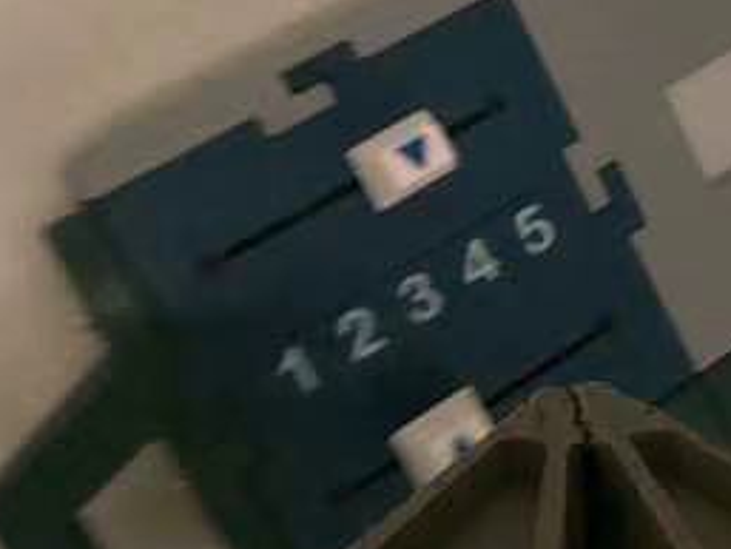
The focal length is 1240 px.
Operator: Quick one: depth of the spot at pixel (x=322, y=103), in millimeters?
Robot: 257 millimeters.
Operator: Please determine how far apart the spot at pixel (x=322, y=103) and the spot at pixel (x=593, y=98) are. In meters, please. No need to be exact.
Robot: 0.06 meters.
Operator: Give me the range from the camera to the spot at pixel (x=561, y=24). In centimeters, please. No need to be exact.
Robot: 27 centimeters.
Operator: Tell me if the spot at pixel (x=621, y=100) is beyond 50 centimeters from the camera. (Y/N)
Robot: N.
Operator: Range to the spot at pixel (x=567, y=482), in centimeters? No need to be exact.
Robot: 11 centimeters.
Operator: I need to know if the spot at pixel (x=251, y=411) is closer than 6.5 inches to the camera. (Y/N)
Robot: N.
